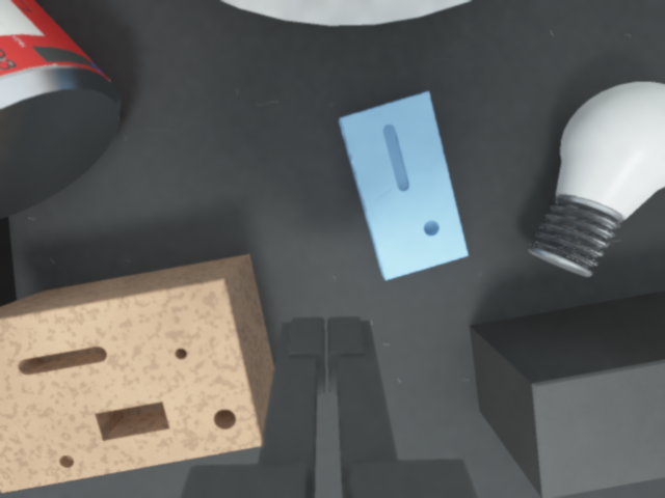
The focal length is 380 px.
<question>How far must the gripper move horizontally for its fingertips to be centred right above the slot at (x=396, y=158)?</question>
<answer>6.5 cm</answer>
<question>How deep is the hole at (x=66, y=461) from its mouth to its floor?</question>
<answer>0.4 cm</answer>
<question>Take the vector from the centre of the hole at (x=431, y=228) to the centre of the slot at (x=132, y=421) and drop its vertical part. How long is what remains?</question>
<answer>13.3 cm</answer>
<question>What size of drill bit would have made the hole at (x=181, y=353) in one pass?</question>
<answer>0.4 cm</answer>
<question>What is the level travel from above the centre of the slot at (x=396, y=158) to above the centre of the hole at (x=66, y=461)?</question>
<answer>16.6 cm</answer>
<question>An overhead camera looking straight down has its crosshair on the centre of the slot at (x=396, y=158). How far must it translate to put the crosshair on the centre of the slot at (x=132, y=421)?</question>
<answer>13.8 cm</answer>
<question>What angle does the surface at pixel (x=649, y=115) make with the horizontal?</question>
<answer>28 deg</answer>
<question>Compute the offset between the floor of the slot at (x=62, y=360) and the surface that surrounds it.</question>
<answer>1.0 cm</answer>
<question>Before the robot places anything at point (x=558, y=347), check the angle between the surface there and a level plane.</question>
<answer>90 deg</answer>
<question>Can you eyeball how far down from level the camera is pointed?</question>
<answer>80 deg</answer>
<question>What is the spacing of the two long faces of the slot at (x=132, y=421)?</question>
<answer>1.1 cm</answer>
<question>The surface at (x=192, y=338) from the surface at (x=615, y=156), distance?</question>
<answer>16.4 cm</answer>
